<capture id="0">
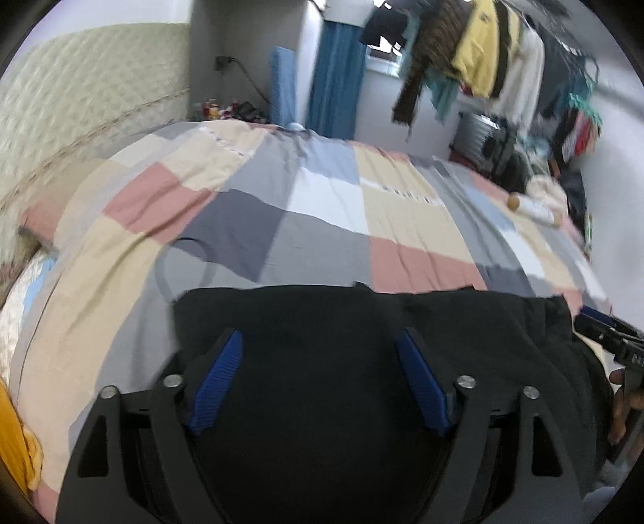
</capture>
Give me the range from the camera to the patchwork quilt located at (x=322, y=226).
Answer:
~45.3cm.
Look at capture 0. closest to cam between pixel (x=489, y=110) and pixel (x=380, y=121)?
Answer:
Pixel (x=489, y=110).
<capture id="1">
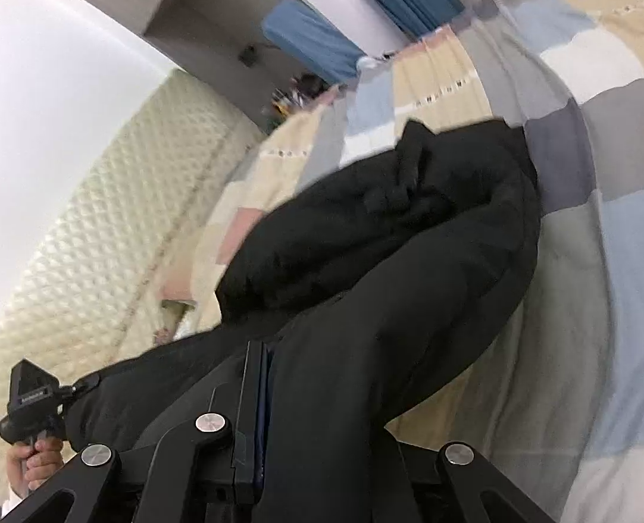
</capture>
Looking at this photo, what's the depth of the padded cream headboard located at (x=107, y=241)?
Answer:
~99.6cm.
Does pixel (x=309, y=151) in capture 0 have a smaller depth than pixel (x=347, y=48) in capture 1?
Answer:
Yep.
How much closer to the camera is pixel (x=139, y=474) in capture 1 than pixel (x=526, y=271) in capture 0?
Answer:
37.0cm.
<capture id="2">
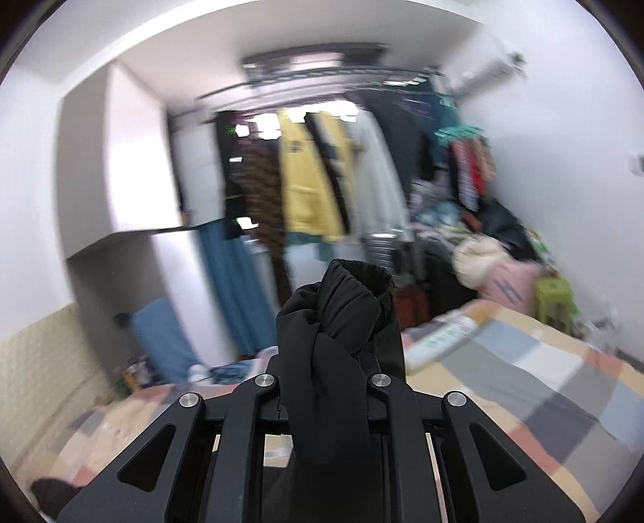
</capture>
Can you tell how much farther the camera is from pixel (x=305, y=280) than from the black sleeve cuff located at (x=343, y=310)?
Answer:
~207.5cm.
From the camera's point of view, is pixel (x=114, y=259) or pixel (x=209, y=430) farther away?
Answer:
Pixel (x=114, y=259).
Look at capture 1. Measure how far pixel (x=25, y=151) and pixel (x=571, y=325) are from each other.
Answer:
~145.1cm.
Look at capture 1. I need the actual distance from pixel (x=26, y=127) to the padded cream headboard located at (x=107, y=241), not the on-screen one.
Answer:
~55.7cm.
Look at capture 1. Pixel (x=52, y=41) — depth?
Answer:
~98.2cm.
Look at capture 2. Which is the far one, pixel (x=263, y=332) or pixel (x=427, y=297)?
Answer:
Pixel (x=263, y=332).
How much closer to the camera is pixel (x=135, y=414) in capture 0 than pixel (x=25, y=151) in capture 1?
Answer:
84.9cm.
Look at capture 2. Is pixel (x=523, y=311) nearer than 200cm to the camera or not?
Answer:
Yep.
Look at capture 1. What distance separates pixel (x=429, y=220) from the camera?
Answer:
~21.6cm.
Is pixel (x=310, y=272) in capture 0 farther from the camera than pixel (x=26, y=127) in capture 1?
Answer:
Nope.
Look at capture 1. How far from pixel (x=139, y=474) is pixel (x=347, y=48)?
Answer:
~157.9cm.
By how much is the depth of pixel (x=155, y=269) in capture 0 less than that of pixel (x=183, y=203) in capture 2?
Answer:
139.7cm.
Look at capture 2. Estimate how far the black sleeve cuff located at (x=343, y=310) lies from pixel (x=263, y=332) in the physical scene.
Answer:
~210.2cm.
